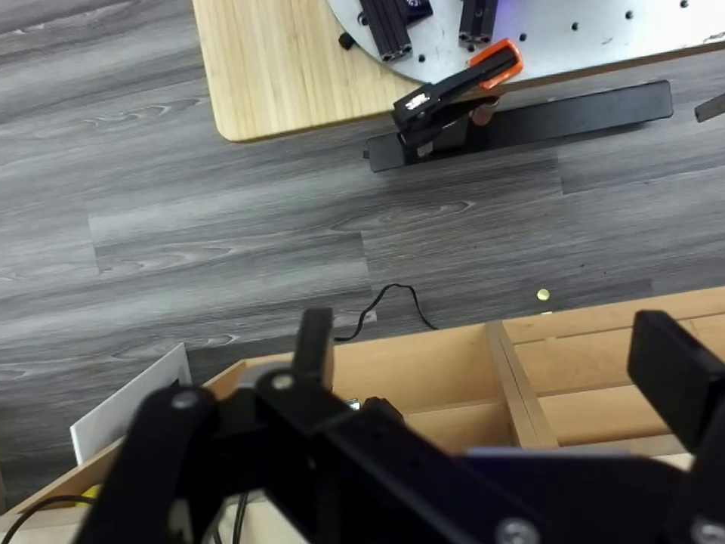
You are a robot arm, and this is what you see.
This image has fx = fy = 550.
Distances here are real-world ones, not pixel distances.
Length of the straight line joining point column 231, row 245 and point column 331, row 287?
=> approx 1.0 feet
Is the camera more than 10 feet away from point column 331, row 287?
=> Nope.
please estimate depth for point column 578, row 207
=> Its depth is about 4.4 feet.
